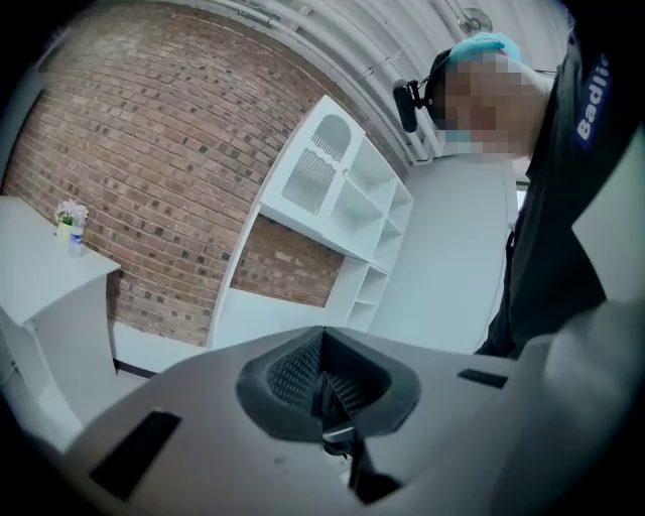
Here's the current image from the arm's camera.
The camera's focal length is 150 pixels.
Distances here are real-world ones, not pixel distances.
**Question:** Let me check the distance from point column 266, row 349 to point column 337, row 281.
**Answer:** They're about 1.012 m apart.

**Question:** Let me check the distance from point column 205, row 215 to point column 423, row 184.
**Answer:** They're about 1.933 m apart.

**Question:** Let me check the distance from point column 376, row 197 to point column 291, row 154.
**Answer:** They're about 0.710 m apart.

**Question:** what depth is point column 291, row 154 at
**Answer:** 0.532 m.

